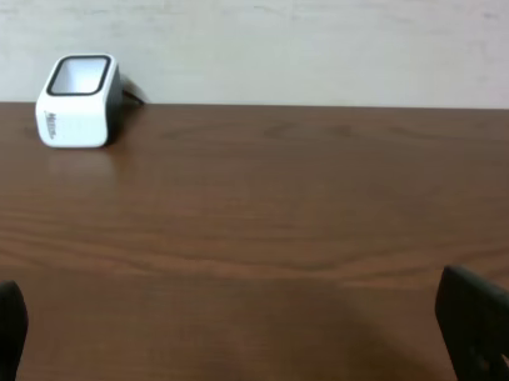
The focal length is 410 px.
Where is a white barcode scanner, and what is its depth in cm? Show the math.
Pixel: (78, 106)
Endpoints: (38, 100), (121, 100)
Size in the image = 121 − 38 = 83 px
True size ≈ 10.3 cm
Depth = focal length × true size / size in the image = 410 × 10.3 / 83 = 50.9 cm
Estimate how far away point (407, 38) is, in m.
0.53
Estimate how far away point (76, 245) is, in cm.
35.9
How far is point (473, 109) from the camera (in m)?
0.57
